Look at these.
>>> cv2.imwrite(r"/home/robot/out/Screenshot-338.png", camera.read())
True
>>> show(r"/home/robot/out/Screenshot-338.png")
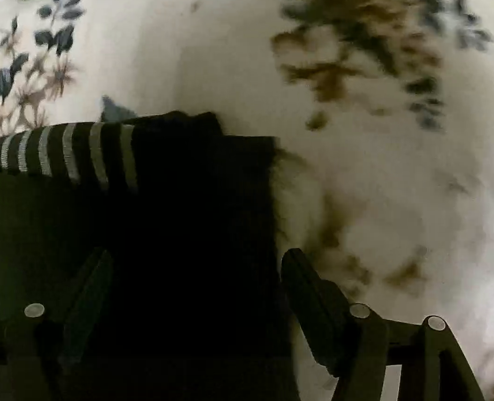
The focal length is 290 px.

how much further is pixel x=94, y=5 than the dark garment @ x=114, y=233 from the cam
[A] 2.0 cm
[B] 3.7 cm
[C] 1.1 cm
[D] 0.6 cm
B
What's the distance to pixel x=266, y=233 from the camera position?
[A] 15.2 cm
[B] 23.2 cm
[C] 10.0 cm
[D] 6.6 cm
A
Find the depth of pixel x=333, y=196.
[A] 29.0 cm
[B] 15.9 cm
B
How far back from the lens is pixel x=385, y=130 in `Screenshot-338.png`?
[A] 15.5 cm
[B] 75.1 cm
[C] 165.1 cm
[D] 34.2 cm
A
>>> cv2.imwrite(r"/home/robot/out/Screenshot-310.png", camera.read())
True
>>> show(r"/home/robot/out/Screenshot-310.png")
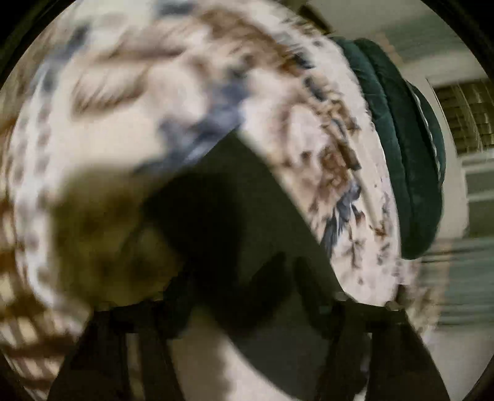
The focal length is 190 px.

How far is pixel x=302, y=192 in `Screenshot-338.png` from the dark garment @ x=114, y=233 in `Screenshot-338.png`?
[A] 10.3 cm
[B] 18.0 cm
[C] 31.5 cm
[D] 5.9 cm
A
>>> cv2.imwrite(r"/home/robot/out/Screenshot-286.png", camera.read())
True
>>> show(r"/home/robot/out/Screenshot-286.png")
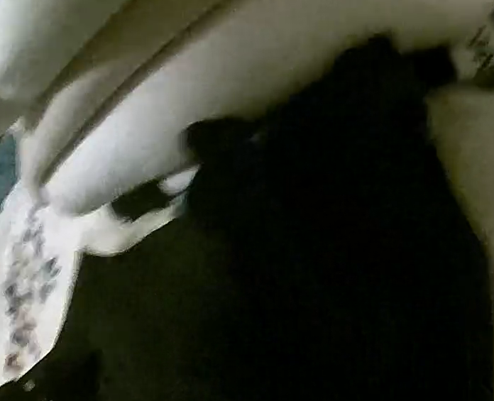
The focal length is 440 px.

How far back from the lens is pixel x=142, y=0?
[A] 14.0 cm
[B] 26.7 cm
A
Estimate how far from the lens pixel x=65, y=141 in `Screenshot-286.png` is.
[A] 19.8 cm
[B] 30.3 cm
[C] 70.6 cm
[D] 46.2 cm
A
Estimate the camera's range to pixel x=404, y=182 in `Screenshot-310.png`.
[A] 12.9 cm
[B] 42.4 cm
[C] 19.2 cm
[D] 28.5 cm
B
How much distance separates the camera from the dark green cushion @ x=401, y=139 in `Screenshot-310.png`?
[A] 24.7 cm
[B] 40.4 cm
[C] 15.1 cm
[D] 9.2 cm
B
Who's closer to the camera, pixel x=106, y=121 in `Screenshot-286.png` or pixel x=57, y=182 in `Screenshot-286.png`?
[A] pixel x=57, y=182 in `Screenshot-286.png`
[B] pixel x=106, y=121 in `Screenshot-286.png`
B
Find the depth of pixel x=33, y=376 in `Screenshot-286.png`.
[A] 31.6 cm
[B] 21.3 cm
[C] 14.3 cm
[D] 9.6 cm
B
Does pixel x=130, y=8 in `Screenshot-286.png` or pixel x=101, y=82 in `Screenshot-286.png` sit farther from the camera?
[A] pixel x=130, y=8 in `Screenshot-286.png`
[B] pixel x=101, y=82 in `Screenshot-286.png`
B
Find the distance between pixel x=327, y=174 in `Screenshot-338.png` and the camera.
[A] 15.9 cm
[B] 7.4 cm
A
